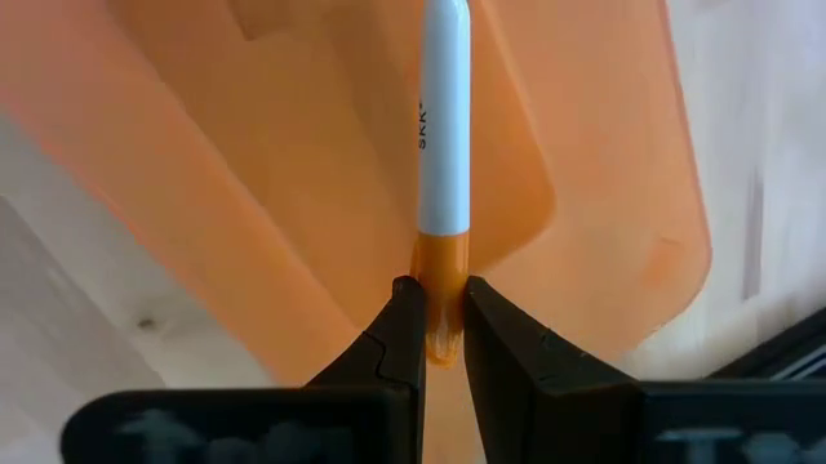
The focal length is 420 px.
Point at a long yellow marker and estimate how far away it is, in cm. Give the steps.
Position in the image: (440, 255)
Opposite edges: (419, 182), (468, 183)
Apparent size = √((468 − 419)² + (183 − 182)²) = 49 px
True size ≈ 1.1 cm
Depth = focal length × true size / apparent size = 420 × 1.1 / 49 = 9.4 cm
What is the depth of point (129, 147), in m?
0.134
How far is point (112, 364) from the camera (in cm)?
15.4
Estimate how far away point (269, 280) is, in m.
0.163
